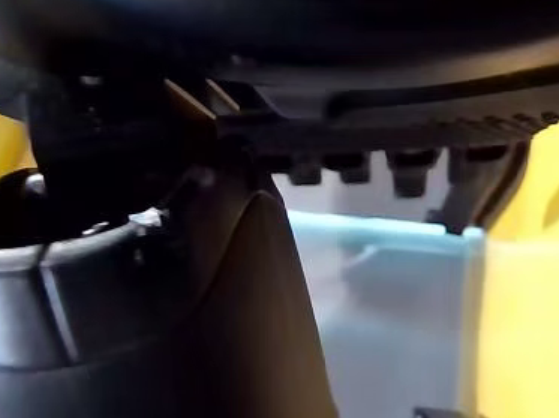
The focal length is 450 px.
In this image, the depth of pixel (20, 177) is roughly 7.4cm.
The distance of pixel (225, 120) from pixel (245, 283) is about 2.8cm.
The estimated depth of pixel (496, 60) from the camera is 5.4cm.
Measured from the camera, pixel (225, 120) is 7.7cm away.
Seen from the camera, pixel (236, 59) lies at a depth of 5.9cm.
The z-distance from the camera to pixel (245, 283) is 6.7cm.
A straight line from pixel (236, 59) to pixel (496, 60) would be 3.3cm long.
